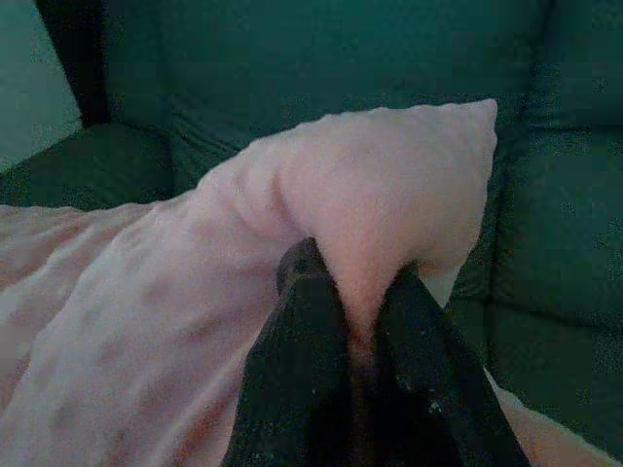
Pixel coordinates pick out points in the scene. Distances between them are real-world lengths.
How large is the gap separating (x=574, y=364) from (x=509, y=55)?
13.49 inches

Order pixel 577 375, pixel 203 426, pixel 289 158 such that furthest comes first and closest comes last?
pixel 577 375, pixel 289 158, pixel 203 426

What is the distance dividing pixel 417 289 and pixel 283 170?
0.05 metres

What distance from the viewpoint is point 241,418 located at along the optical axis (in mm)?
57

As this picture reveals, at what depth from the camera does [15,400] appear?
0.10 metres

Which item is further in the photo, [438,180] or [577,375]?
[577,375]

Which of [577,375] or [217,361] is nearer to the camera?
[217,361]

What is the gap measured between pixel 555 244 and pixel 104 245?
18.71 inches

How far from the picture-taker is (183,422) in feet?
0.27

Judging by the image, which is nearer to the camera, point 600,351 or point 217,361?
point 217,361

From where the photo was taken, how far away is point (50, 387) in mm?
98

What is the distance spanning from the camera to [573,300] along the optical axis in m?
0.46

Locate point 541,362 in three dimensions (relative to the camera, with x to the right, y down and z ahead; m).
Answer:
(0.251, 0.149, 0.437)

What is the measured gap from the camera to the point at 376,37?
41.1 cm

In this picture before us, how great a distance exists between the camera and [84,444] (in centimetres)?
8.5

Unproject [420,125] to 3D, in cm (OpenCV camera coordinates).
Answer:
(2.9, -2.8, 10.9)

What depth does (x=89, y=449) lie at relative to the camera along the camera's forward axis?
0.08 meters

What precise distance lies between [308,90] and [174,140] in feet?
0.69

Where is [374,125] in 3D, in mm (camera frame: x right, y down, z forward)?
(15, -26, 100)

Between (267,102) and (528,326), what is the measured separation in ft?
1.36

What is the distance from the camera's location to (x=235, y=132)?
0.50 m

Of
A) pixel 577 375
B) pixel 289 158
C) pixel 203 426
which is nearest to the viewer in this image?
pixel 203 426

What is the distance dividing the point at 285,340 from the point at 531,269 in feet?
1.62
